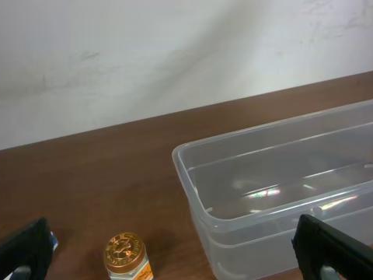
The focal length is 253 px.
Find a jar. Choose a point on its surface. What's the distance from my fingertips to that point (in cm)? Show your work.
Where the fingertips would meet: pixel (173, 230), depth: about 9.5 cm
Jar: pixel (127, 255), depth: about 23.2 cm
Ahead = object depth - fingertip depth = 23.2 - 9.5 = 13.7 cm
Right of the fingertips: about -4.4 cm
Down from the fingertips: about 7.2 cm
Straight-line distance = sqrt(ahead^2 + right^2 + down^2) = sqrt(13.7^2 + (-4.4)^2 + 7.2^2) = 16.1 cm
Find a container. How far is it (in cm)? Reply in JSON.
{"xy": [252, 141], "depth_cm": 31.3}
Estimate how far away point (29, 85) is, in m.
0.544
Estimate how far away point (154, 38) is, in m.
0.557
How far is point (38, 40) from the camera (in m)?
0.512
